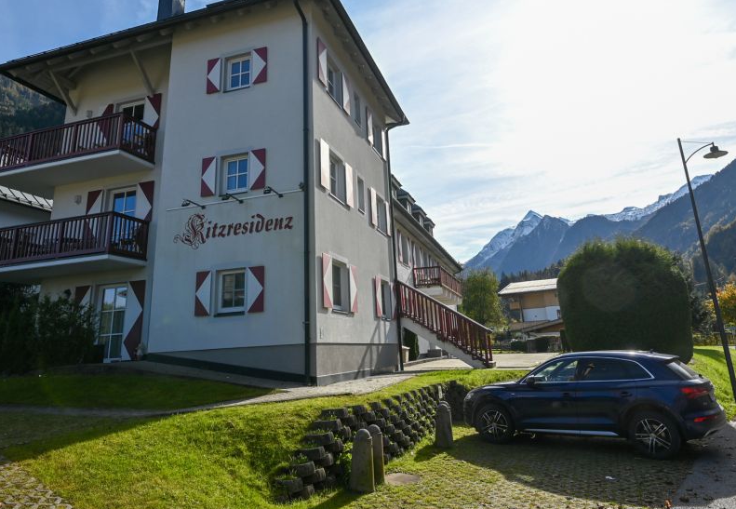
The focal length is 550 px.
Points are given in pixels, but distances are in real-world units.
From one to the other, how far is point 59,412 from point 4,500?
15.2ft

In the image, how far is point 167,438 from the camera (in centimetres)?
799

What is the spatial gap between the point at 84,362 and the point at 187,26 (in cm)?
1045

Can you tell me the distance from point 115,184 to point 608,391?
603 inches

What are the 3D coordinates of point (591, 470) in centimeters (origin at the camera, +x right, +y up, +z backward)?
(361, -343, -929)

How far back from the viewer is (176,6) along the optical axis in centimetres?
1949

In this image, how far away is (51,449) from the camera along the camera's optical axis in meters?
7.42

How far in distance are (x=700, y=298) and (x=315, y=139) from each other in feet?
133

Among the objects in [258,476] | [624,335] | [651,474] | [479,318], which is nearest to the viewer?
[258,476]

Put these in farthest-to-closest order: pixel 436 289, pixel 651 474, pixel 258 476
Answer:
pixel 436 289 → pixel 651 474 → pixel 258 476

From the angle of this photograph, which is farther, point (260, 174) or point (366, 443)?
point (260, 174)

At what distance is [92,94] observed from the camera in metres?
18.8

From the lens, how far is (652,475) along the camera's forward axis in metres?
8.95

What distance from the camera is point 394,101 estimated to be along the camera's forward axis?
22665 mm

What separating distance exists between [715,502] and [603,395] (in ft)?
9.08

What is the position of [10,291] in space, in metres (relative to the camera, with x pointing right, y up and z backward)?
(-10.87, -1.03, -17.11)

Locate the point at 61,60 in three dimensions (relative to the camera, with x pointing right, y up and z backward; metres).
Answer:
(-10.20, 6.50, -17.81)

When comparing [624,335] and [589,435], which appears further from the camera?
[624,335]

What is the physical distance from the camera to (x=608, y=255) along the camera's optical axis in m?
21.0

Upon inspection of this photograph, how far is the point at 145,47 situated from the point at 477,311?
4046cm

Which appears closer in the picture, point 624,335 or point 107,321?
point 107,321

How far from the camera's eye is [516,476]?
8933mm

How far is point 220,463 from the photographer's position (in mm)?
7521
